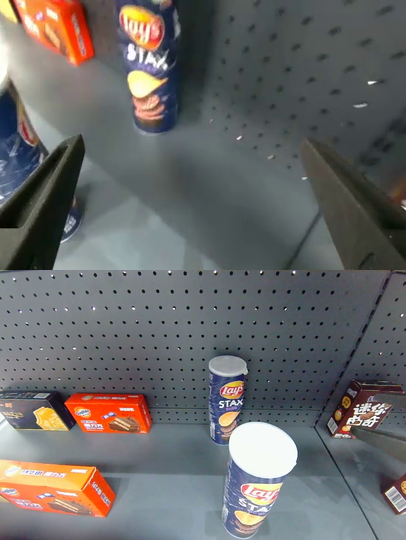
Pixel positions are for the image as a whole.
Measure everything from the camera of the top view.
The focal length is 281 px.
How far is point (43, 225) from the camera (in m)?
0.081
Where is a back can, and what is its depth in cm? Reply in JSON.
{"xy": [150, 68], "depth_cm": 31.4}
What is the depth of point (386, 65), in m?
0.224
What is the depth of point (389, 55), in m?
0.219
